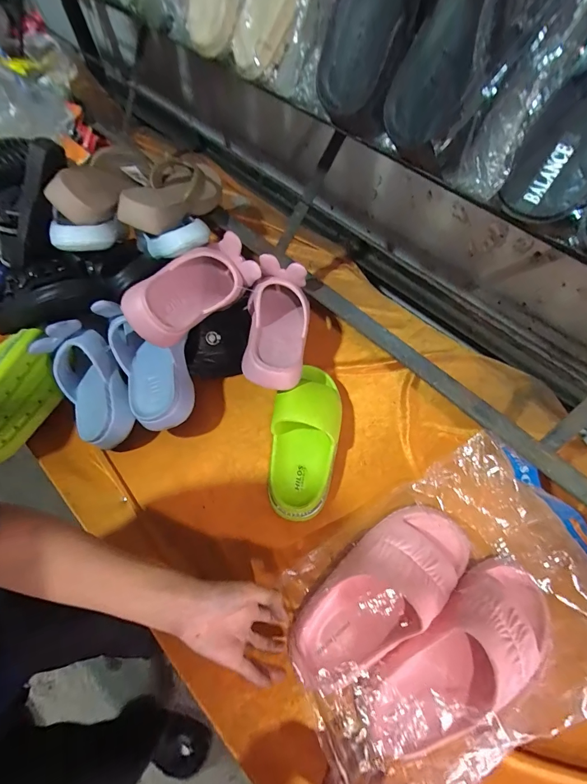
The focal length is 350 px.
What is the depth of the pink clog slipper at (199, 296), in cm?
51.7
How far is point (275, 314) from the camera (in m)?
0.499
